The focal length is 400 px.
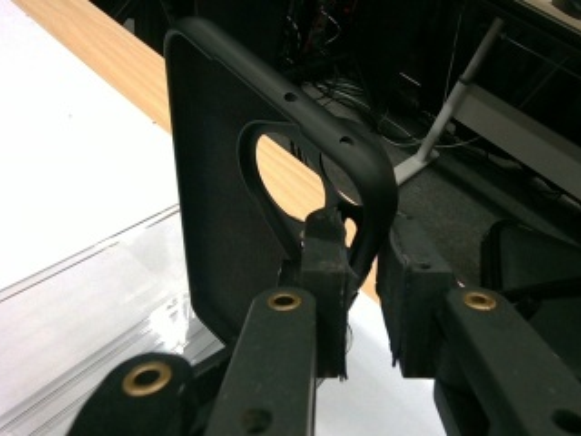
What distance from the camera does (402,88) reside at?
1.777 m

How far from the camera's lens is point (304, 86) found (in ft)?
5.859

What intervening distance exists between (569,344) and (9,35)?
2.489 feet

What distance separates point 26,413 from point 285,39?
1.605 meters

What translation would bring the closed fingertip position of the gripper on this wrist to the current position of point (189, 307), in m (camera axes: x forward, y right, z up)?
(0.119, -0.076, -0.045)

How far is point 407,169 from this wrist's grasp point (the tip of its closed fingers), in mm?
1507

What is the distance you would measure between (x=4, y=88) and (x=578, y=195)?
5.010 ft

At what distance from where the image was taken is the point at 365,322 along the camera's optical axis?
24.9cm

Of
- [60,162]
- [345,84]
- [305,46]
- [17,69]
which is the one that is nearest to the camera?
[60,162]

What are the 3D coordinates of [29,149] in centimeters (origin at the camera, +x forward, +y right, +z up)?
(28.9, -18.0, 4.7)

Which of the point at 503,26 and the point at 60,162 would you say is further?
the point at 503,26

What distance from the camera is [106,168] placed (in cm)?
29.3

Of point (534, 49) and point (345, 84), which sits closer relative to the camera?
point (534, 49)

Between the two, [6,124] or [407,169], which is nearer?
[6,124]

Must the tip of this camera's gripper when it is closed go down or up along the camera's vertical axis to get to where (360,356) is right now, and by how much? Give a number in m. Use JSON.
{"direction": "down", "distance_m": 0.076}

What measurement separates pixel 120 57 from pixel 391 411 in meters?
0.433

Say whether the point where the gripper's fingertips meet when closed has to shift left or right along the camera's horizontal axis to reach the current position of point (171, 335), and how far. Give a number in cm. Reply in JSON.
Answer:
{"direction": "left", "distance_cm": 8.2}

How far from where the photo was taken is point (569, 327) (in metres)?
0.555

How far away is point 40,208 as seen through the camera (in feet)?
0.844

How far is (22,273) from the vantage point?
0.741ft

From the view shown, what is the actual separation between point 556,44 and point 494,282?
45.4 cm

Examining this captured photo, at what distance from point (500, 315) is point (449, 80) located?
1.662m

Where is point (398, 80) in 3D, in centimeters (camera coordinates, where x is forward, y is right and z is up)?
(173.7, 48.8, 61.8)

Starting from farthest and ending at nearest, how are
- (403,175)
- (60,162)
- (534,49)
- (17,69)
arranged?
(403,175)
(534,49)
(17,69)
(60,162)

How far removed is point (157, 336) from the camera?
0.702 ft

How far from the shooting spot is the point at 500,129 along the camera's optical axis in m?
1.342

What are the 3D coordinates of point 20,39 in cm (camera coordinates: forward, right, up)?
(38.3, -24.5, 16.4)
